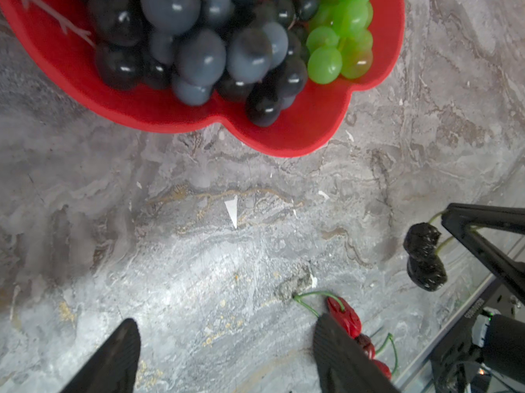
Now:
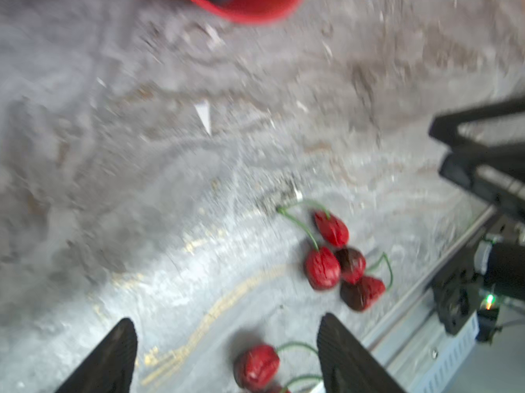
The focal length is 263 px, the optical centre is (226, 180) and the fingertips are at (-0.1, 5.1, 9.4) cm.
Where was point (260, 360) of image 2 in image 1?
out of view
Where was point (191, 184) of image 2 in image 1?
[215, 278]
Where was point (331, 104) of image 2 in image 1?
[349, 190]
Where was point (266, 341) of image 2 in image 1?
out of view
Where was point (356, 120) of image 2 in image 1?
[371, 203]
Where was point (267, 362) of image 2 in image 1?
out of view
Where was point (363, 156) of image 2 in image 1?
[376, 238]
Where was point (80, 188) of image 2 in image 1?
[110, 291]
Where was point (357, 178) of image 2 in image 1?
[369, 259]
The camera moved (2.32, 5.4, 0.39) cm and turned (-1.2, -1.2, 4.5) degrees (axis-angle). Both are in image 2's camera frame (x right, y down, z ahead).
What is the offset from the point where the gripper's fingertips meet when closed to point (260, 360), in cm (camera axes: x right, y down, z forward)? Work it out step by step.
Same point in image 1: out of view, so can't triangulate
Estimated depth ~ 16.8 cm
Right of the camera ~ 2.2 cm
Down from the camera ~ 10.7 cm
Offset = (right, down, depth) - fingertips = (2.2, 10.7, 16.8) - (-0.1, 5.1, 9.4) = (2.3, 5.6, 7.4) cm
Would closing now pinch that exact spot? no
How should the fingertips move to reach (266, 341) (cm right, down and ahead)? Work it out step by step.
Same point in image 1: out of view, so can't triangulate
Estimated depth ~ 19.5 cm
Right of the camera ~ 3.0 cm
Down from the camera ~ 11.1 cm
Offset = (right, down, depth) - fingertips = (3.0, 11.1, 19.5) - (-0.1, 5.1, 9.4) = (3.1, 6.0, 10.1) cm
Would closing now pinch that exact spot? no
